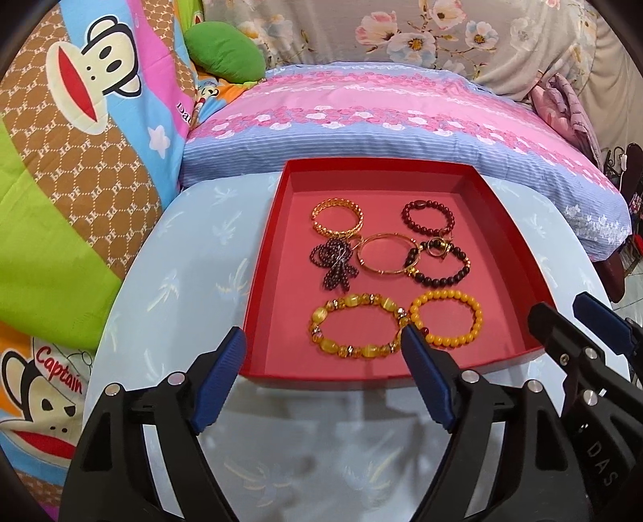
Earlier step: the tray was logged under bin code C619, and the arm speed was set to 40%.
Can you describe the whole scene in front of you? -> A red tray holding several bracelets and a bunched strand of dark beads sits on a pale blue patterned surface. Behind it is a pink and blue floral bedspread, with colourful cartoon monkey fabric on the left. Black gripper parts with blue tips reach in from the bottom and right.
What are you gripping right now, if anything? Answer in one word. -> Nothing
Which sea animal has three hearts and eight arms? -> An octopus has three hearts and eight arms.
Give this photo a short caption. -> A red tray of beaded jewellery sits on a pale blue surface in front of a robot's grippers.
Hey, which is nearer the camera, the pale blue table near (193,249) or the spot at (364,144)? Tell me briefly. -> It's the pale blue table near (193,249).
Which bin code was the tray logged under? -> Bin code C619
